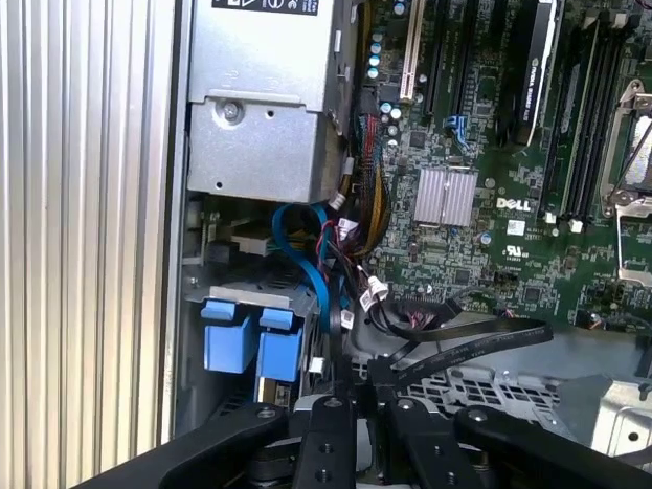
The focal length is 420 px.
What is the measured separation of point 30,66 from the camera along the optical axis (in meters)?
0.38

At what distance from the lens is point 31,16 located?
1.228 ft

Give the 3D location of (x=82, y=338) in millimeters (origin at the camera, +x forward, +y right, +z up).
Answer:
(413, -246, -95)

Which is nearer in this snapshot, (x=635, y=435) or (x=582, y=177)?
(x=635, y=435)

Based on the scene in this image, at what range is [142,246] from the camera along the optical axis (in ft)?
1.28

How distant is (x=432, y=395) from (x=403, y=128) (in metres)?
0.21

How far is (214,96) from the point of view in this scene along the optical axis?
0.650ft

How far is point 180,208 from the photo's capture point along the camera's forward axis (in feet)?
0.68

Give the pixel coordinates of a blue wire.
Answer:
[314, 276]

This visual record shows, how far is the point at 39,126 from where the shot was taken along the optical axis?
0.39 metres

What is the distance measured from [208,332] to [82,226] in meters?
0.25

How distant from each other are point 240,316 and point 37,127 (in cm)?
31.3

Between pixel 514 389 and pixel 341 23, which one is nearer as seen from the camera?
pixel 341 23

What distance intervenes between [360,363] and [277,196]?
21.6 cm

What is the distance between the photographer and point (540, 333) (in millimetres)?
201

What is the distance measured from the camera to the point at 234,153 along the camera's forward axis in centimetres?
20.1

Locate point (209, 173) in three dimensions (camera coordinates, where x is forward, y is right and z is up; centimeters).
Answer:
(20.4, -5.7, 3.5)

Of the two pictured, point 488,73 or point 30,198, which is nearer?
point 488,73
